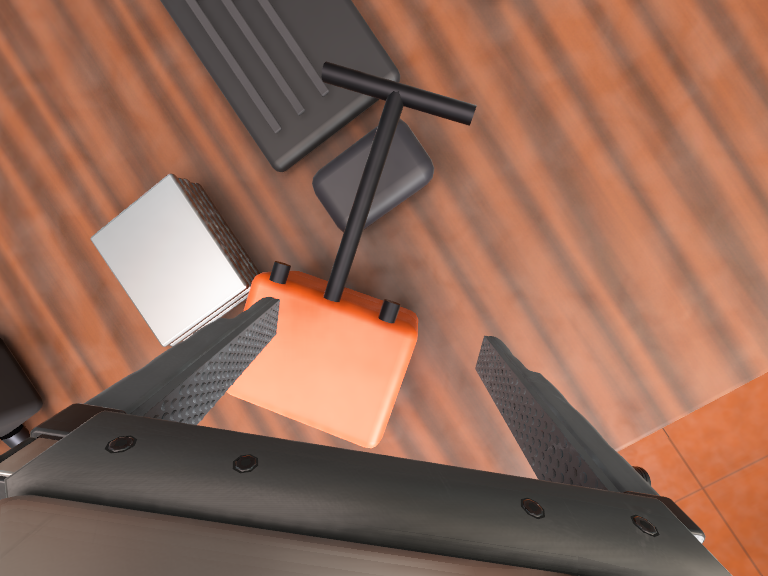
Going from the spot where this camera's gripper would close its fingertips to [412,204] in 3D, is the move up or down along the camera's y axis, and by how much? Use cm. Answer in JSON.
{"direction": "up", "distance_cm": 10.6}

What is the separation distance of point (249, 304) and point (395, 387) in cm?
12.2

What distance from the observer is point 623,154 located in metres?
0.275

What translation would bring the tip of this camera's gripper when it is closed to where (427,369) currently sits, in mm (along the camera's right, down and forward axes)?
(43, 47, 101)

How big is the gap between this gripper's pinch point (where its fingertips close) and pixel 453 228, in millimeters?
139

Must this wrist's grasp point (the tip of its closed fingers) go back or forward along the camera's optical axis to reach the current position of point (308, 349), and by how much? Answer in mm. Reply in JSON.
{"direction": "forward", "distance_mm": 28}

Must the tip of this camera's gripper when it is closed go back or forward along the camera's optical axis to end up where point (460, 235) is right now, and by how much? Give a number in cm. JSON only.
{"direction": "forward", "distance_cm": 8.9}

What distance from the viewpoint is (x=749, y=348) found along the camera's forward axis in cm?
27.5

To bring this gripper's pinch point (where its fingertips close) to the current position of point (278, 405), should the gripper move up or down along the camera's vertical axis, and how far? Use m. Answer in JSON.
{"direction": "down", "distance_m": 0.057}

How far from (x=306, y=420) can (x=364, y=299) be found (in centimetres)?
10.1

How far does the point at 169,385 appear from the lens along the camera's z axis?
0.100 m

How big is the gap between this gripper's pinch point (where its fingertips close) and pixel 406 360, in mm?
38

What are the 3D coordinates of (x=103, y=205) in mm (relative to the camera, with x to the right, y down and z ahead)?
(-286, -84, 331)

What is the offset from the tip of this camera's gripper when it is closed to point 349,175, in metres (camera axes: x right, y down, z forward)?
(-0.026, -0.124, 0.066)

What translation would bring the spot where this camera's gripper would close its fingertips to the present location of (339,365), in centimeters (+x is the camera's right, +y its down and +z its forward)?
(-2.9, 2.6, 2.6)

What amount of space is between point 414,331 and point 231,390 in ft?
0.473

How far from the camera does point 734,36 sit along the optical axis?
261 mm

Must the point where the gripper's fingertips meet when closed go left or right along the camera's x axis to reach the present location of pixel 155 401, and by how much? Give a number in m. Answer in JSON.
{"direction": "left", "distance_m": 0.063}

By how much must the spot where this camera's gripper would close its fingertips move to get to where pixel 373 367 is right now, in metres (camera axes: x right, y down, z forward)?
(-0.005, 0.027, 0.024)

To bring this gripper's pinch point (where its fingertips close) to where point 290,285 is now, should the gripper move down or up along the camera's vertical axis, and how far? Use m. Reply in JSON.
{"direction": "up", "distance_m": 0.031}
